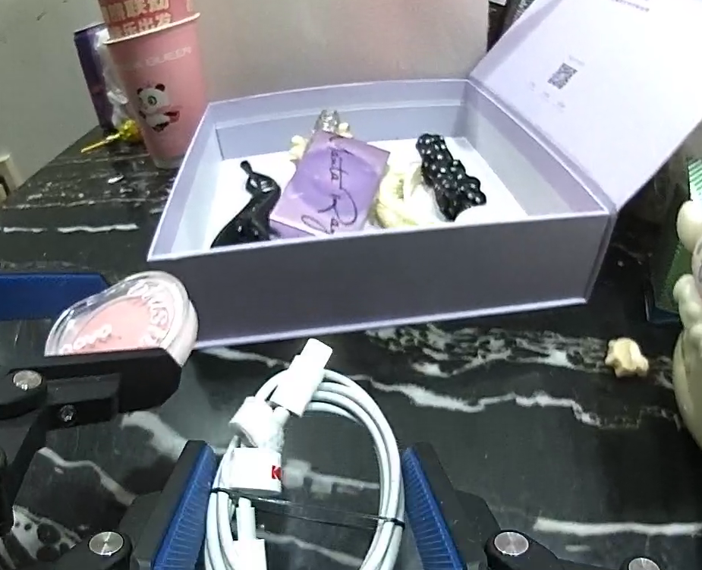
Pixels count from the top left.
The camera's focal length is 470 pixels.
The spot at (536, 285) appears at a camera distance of 9 inches.
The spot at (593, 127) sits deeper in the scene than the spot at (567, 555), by 4 inches.
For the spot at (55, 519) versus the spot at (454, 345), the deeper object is the spot at (454, 345).
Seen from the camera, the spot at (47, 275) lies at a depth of 6 inches.
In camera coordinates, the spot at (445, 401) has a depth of 8 inches.
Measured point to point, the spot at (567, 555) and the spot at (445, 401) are 3 inches apart.
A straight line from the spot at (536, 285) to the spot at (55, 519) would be 10 inches long.
